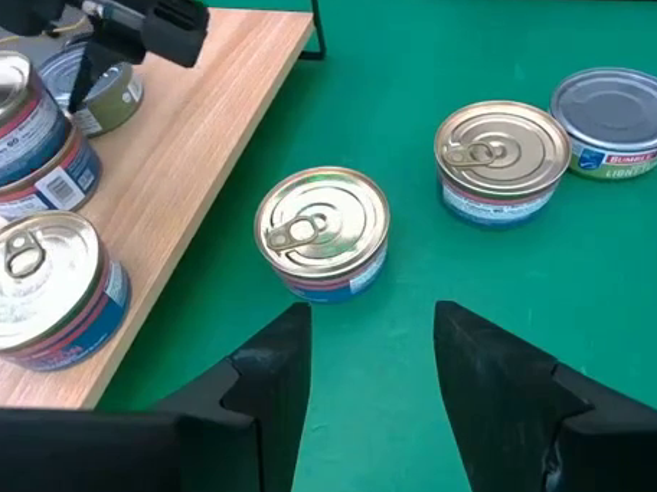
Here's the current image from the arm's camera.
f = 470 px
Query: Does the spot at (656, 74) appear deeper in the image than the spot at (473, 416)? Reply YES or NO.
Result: YES
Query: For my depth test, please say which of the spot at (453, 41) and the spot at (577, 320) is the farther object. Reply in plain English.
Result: The spot at (453, 41) is further.
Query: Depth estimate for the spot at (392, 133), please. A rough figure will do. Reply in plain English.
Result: It's roughly 389 mm from the lens.
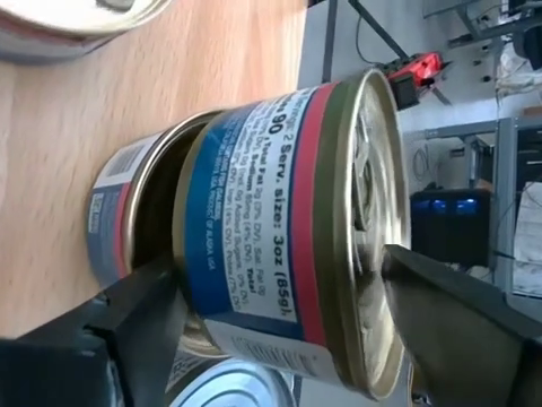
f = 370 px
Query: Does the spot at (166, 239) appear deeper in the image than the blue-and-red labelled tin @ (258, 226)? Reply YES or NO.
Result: YES
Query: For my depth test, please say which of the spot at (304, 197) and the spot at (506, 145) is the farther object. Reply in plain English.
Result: The spot at (506, 145) is further.
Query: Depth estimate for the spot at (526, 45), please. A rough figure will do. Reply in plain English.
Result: It's roughly 3185 mm from the lens.
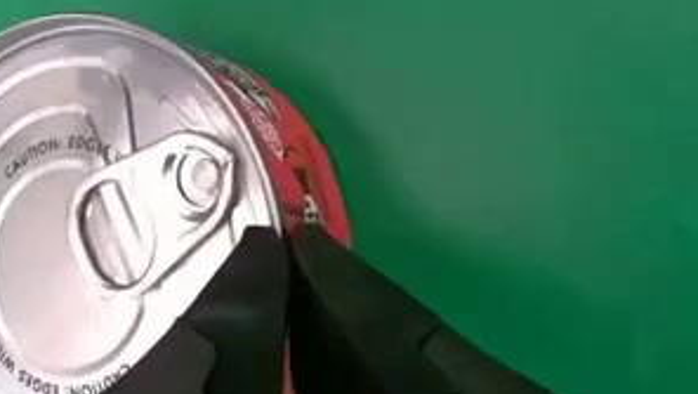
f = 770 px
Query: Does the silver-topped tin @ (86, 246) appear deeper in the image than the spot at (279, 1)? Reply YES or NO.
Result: NO
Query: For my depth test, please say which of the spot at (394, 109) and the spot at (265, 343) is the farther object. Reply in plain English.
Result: The spot at (394, 109) is further.
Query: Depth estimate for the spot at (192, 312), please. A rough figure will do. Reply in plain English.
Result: It's roughly 75 mm from the lens.
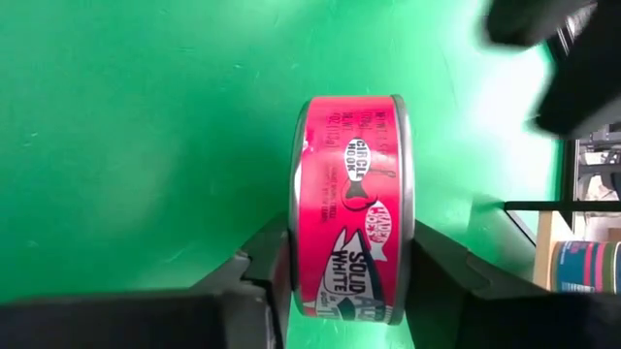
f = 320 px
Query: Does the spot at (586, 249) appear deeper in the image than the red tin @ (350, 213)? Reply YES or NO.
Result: YES
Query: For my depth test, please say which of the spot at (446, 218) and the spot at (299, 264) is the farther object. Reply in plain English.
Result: The spot at (446, 218) is further.
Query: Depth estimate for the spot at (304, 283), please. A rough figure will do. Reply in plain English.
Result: It's roughly 90 mm from the lens.
